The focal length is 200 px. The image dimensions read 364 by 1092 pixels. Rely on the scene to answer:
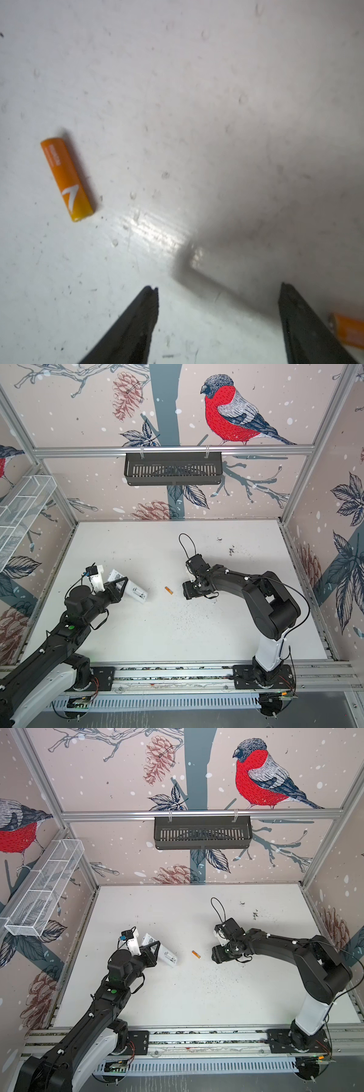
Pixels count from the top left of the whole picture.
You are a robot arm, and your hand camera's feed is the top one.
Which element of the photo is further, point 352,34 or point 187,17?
point 187,17

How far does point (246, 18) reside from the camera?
0.265ft

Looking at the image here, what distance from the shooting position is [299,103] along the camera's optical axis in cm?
7.7

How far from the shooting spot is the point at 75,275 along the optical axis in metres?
0.137

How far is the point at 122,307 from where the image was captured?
0.415 feet

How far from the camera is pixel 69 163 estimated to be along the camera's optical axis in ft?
0.395

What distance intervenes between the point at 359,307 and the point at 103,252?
0.426ft

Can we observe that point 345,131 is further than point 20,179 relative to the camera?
No

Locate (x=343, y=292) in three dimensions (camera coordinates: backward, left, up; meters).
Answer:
(-0.079, -0.071, -0.046)

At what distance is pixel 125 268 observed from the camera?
0.399 ft

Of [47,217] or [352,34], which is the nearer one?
[352,34]

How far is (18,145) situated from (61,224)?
51mm

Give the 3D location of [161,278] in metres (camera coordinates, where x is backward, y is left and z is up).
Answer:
(-0.114, 0.009, -0.048)

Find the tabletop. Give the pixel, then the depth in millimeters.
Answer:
(243, 94), 85 millimeters

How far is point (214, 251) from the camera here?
10.0 centimetres

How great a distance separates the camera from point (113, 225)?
4.75 inches

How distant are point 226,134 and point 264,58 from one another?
3.3 cm

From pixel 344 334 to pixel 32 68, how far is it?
0.196 m
